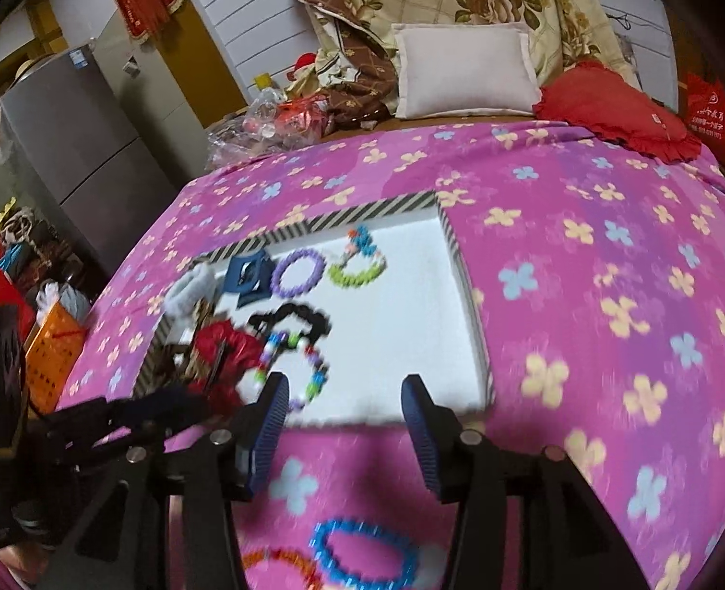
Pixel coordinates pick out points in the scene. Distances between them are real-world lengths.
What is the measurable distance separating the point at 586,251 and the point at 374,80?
0.751m

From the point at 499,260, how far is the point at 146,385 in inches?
15.12

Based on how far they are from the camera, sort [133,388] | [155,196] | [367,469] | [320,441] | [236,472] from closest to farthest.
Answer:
[236,472] < [367,469] < [320,441] < [133,388] < [155,196]

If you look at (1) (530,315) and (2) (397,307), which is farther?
(2) (397,307)

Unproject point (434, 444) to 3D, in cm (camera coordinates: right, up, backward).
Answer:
(2.2, -4.4, -7.7)

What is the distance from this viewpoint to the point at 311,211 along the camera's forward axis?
1.268 ft

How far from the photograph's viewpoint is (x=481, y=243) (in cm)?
27.0

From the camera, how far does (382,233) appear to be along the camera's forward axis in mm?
320

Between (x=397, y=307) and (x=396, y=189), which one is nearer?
(x=397, y=307)

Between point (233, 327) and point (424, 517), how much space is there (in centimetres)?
23.0

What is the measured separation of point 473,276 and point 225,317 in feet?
0.875

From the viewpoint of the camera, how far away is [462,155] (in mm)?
357

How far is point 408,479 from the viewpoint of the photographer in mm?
157

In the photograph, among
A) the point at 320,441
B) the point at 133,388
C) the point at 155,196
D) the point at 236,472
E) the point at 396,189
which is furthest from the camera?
the point at 155,196

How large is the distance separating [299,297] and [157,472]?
242 mm

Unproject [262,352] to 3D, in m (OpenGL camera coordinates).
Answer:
(-0.088, -0.051, -0.245)

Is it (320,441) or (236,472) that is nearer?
(236,472)

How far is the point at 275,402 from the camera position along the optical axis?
0.315 feet

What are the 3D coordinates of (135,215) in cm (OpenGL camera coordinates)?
(-106.7, 39.5, -105.2)

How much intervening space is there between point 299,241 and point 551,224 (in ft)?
0.945

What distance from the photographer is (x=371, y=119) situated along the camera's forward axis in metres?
0.731

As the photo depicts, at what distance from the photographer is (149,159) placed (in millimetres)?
1062

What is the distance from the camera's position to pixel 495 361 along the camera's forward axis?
0.191 m
